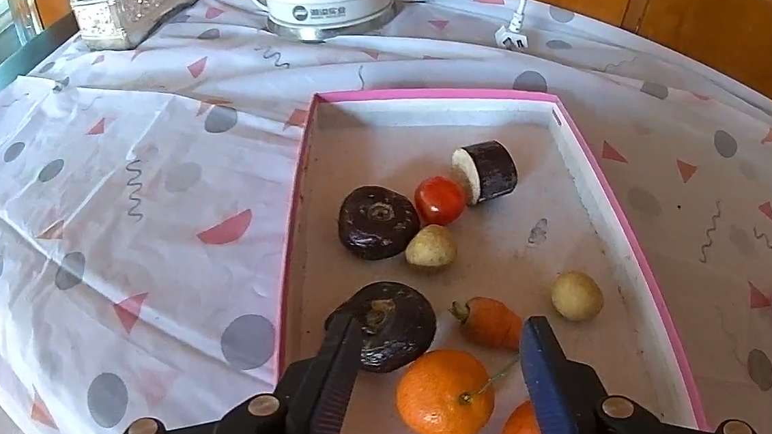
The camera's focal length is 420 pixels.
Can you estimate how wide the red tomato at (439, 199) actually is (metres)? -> 0.027 metres
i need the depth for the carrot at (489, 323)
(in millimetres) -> 195 millimetres
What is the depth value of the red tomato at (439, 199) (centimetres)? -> 23.7 centimetres
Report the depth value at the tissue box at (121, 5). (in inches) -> 14.0 inches
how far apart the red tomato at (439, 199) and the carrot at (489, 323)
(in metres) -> 0.077 metres
